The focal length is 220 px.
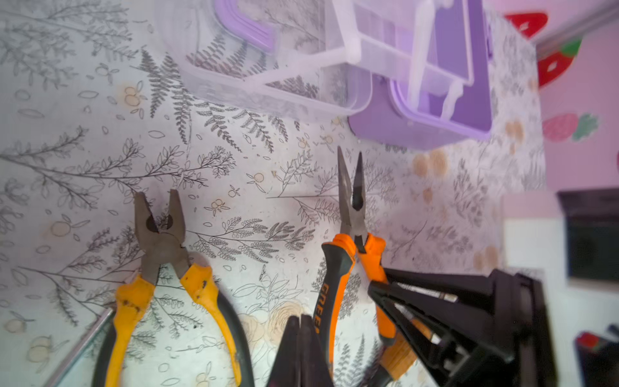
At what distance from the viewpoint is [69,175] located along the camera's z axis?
14.3cm

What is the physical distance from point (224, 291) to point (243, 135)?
126mm

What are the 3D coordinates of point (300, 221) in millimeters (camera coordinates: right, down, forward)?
(0, 17, 211)

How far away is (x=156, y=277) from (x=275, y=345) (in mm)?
113

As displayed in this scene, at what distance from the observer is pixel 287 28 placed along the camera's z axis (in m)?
0.22

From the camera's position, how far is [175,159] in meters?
0.17

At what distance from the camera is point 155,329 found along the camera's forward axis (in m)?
0.16

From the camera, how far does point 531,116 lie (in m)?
0.47

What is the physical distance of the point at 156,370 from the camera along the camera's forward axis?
154 mm

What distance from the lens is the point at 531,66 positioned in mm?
494

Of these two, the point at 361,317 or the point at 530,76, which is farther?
the point at 530,76

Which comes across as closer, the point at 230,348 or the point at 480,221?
the point at 230,348

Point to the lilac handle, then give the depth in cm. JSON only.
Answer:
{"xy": [244, 30], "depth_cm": 19.4}

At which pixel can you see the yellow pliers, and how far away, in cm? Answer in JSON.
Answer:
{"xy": [160, 244], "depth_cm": 14.7}

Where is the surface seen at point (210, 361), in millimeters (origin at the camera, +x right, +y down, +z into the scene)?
(-71, 116, 169)

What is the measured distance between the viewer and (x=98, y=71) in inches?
6.07

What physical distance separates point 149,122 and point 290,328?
0.562 ft

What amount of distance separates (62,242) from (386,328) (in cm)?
24.8

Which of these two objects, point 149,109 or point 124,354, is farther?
point 149,109
